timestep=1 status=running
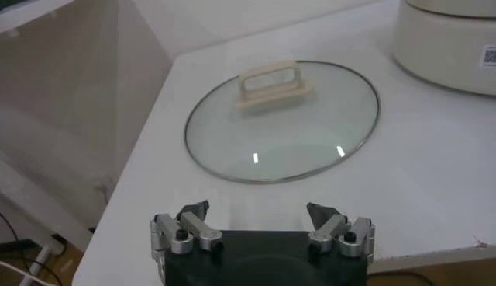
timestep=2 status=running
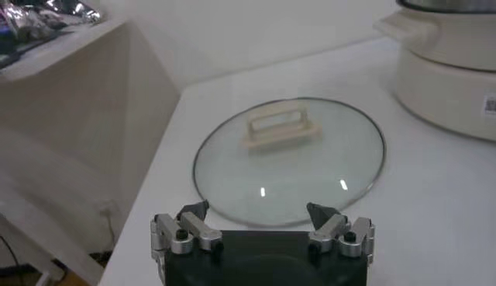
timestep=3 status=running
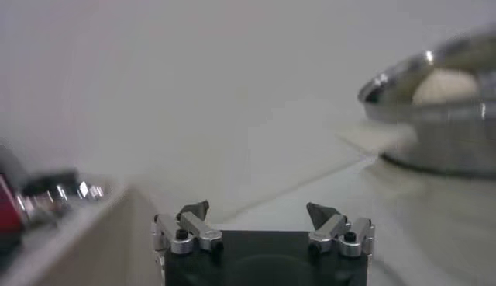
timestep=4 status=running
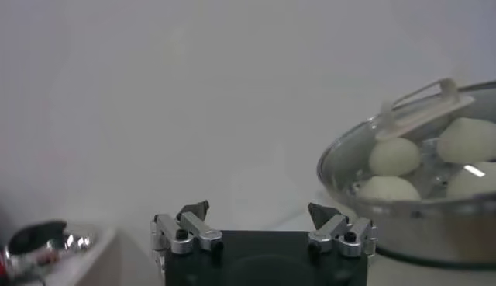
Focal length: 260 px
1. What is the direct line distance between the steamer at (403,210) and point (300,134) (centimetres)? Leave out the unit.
42.1
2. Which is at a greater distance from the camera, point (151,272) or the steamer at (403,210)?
point (151,272)
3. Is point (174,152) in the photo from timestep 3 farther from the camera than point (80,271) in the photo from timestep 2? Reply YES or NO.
NO
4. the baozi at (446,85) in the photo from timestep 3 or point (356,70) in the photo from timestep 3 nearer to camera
baozi at (446,85) in the photo from timestep 3
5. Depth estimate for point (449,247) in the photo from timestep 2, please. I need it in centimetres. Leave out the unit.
22.5
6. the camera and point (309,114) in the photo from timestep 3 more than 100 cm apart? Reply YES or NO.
NO
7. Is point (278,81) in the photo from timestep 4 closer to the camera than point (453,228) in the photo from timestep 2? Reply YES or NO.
NO
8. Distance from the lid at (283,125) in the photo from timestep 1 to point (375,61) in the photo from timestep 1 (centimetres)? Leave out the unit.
20.1
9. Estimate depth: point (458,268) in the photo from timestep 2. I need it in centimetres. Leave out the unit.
21.2
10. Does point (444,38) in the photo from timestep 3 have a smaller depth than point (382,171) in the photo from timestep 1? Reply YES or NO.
NO
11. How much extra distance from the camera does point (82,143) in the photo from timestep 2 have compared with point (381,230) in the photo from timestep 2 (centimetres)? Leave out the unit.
56.3
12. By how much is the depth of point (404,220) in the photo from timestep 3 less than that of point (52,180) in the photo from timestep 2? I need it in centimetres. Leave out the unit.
51.4
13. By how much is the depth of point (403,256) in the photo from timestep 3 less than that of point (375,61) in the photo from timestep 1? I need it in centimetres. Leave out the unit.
6.9
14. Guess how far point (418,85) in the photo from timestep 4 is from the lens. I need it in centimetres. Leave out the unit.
63.0
